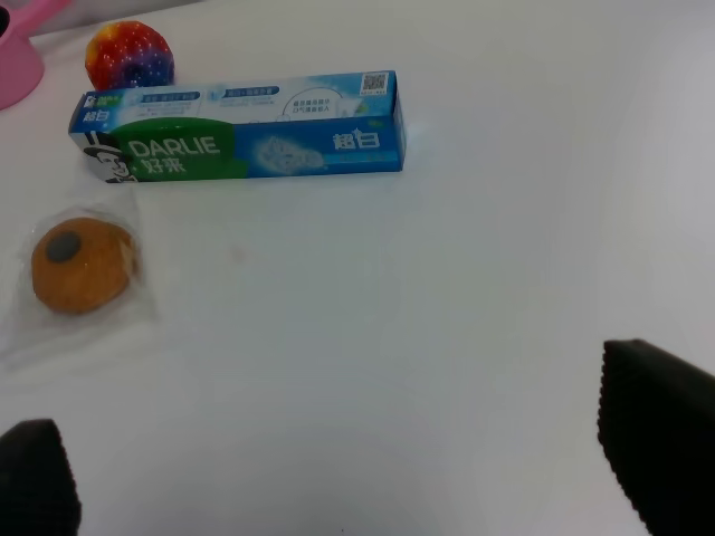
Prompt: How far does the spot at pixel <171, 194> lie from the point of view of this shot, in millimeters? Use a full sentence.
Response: The estimated depth of the spot at pixel <171, 194> from the camera is 491 mm.

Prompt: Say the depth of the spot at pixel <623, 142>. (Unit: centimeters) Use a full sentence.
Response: The depth of the spot at pixel <623, 142> is 43.9 cm.

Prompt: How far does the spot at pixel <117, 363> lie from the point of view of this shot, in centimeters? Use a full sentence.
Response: The spot at pixel <117, 363> sits 41.0 cm from the camera.

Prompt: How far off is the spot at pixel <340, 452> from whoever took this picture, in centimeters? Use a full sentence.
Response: The range from the camera to the spot at pixel <340, 452> is 34.7 cm.

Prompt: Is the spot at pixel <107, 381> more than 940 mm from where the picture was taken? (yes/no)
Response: no

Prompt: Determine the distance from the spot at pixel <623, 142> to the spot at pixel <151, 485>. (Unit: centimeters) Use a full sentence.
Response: The 3D distance between the spot at pixel <623, 142> and the spot at pixel <151, 485> comes to 35.2 cm.

